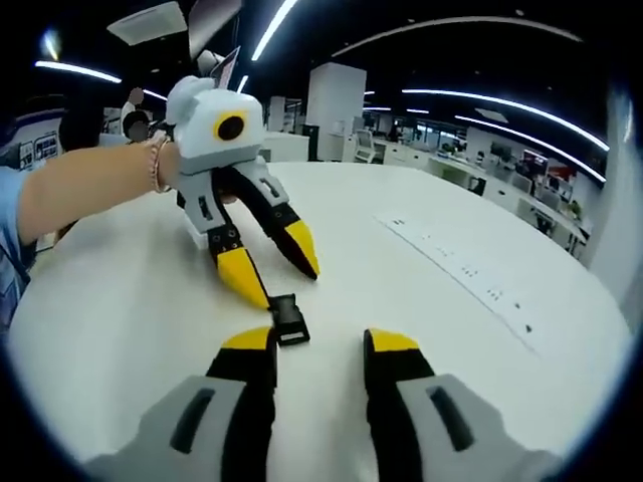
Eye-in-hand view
The real width of the buckle is roughly 20 millimetres.
In this image, the depth of the buckle is roughly 130 millimetres.
